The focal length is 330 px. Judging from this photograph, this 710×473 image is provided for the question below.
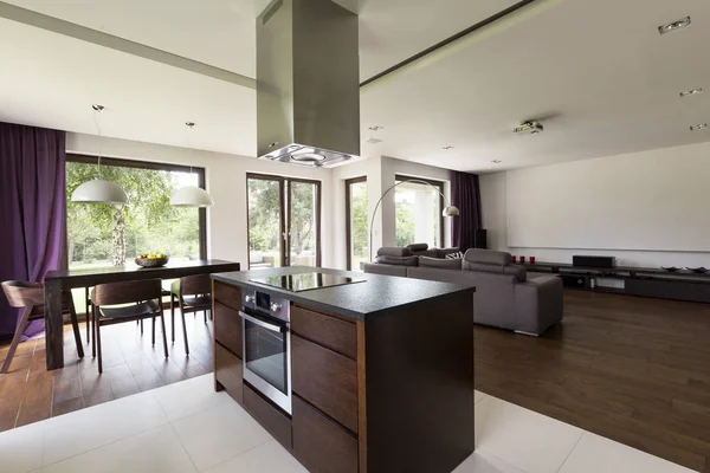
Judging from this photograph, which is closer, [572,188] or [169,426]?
[169,426]

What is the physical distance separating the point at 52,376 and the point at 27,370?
13.8 inches

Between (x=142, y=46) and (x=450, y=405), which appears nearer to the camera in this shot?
(x=450, y=405)

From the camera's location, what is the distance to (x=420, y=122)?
4.14 m

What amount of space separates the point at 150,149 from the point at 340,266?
389 centimetres

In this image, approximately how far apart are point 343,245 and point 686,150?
608 centimetres

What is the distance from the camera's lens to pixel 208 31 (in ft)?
7.19

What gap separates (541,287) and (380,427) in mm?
2838

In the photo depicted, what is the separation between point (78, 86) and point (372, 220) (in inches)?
169

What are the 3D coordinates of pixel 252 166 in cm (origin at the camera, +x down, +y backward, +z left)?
(-124, -575, 181)

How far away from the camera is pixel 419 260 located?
4.44 metres

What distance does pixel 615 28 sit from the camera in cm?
221

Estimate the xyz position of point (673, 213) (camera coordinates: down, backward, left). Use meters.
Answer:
(-0.39, -5.44, -5.33)

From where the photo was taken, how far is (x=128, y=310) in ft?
9.86

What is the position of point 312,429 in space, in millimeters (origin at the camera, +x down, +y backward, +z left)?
(879, -1479, 191)

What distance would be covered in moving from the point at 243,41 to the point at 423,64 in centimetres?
140

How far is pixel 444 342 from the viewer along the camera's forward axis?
154cm

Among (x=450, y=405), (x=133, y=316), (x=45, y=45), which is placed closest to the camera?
(x=450, y=405)

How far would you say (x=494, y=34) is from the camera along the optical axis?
2252 millimetres

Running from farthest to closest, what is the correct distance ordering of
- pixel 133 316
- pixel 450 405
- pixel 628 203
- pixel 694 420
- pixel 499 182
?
pixel 499 182 → pixel 628 203 → pixel 133 316 → pixel 694 420 → pixel 450 405

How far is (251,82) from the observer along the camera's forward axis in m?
2.97

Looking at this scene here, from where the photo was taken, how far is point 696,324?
379cm

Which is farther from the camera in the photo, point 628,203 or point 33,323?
point 628,203
